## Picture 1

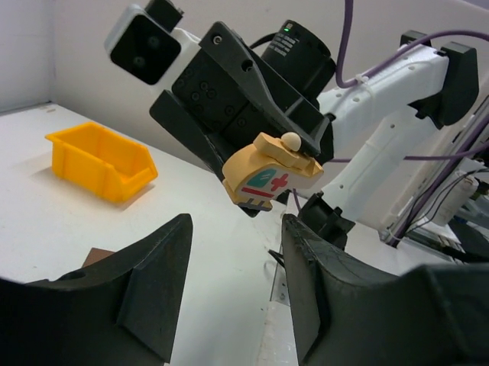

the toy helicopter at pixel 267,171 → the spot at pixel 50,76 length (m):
0.870
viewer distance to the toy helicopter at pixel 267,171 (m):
0.152
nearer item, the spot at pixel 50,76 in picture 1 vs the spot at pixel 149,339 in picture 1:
spot at pixel 149,339 in picture 1
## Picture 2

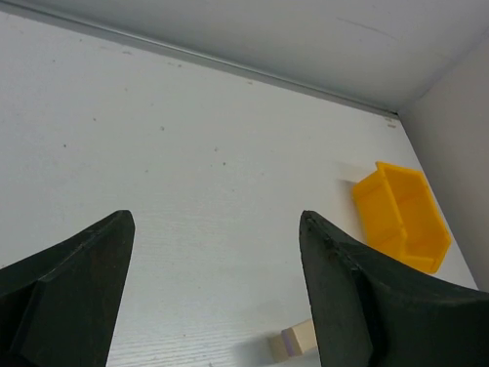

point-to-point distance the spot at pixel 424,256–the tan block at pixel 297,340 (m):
0.339
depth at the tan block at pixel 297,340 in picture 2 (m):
0.407
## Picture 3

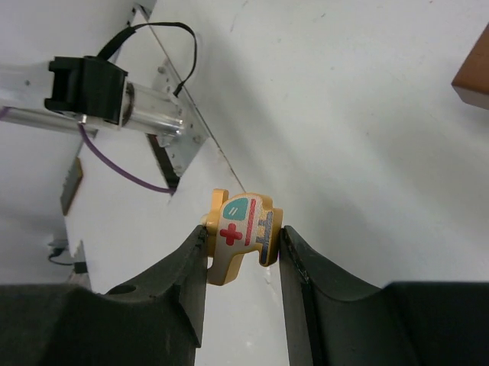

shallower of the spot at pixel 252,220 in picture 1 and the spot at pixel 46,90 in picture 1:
spot at pixel 252,220 in picture 1
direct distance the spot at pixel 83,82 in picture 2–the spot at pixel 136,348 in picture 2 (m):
0.343
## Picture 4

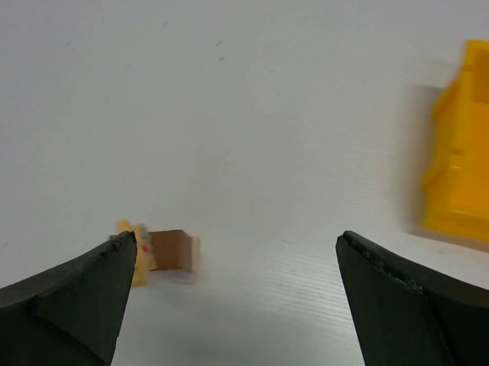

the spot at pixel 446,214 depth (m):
0.284
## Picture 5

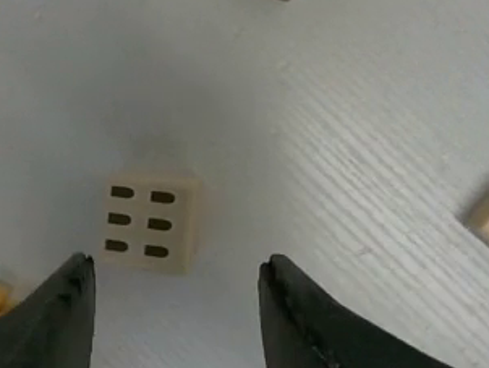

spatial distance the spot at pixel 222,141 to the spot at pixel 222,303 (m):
0.058
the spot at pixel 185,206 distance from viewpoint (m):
0.196
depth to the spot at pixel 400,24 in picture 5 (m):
0.220
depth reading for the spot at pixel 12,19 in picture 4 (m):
0.482
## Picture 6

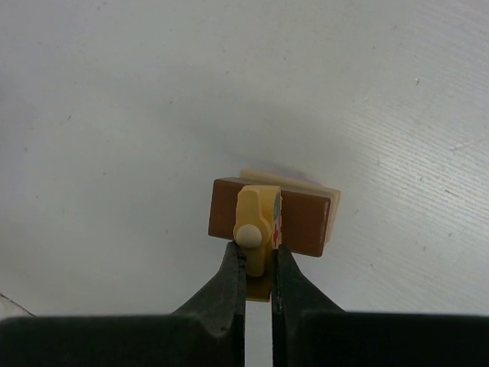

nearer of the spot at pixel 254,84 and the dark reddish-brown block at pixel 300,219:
dark reddish-brown block at pixel 300,219
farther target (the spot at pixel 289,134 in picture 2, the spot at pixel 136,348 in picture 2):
spot at pixel 289,134 in picture 2
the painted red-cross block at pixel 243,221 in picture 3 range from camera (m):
0.146
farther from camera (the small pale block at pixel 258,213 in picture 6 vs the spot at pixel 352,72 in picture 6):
spot at pixel 352,72 in picture 6
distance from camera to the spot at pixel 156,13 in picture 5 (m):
0.221
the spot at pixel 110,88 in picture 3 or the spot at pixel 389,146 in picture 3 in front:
spot at pixel 389,146 in picture 3
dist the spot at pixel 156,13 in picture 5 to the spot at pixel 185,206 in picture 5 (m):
0.073
